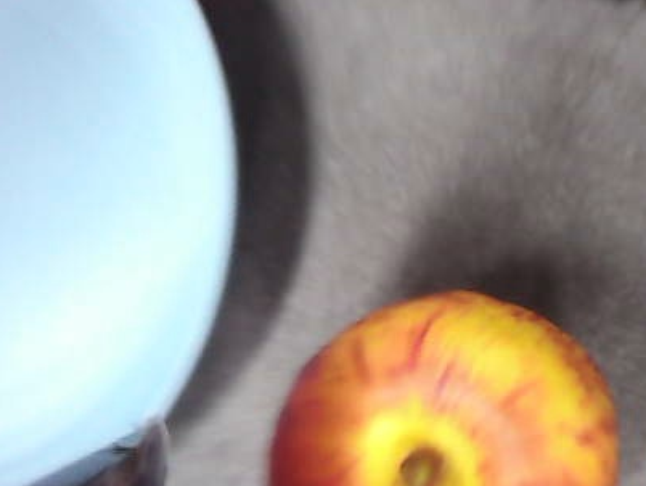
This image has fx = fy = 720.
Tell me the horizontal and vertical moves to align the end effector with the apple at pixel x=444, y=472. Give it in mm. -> right: 4 / down: 2
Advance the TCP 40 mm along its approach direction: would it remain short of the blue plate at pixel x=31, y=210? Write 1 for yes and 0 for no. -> 1
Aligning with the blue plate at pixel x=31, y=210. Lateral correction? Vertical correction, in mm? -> left: 106 / up: 24
